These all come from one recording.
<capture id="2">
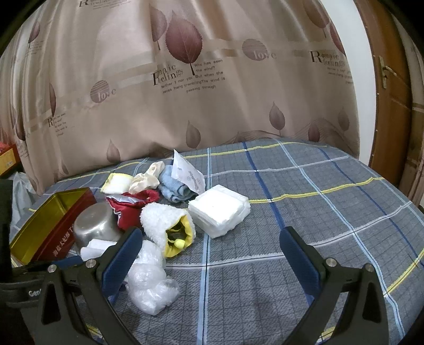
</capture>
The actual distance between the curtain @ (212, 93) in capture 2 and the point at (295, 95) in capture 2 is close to 27.3 centimetres.
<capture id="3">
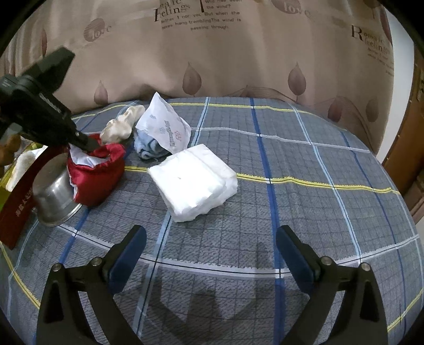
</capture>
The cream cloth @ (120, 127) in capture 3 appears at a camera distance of 20.5 centimetres.
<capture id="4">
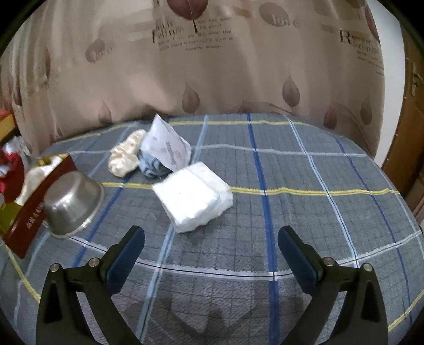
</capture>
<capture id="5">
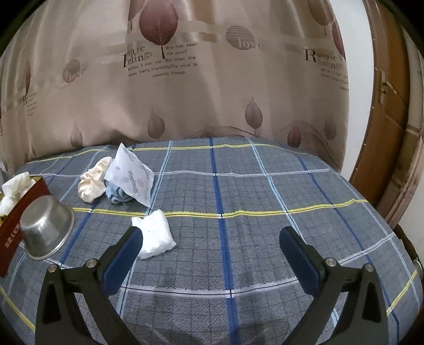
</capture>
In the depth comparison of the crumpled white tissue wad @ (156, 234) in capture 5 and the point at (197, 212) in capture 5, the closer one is the crumpled white tissue wad @ (156, 234) in capture 5.
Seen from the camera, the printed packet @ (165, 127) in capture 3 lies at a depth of 18.3 centimetres.
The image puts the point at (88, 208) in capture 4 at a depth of 17.8 centimetres.
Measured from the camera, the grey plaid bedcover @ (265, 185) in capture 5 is 28.6 centimetres away.
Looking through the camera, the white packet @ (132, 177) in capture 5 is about 21.4 centimetres away.
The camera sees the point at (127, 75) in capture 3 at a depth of 32.6 centimetres.
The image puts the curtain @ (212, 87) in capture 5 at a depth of 34.6 centimetres.
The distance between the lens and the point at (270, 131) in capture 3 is 27.6 centimetres.
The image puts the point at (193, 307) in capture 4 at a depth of 10.2 centimetres.
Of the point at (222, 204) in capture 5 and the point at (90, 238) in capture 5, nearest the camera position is the point at (90, 238) in capture 5.
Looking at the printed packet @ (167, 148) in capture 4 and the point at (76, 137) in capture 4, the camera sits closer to the printed packet @ (167, 148) in capture 4.
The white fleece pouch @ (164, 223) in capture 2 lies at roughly 17.4 centimetres from the camera.
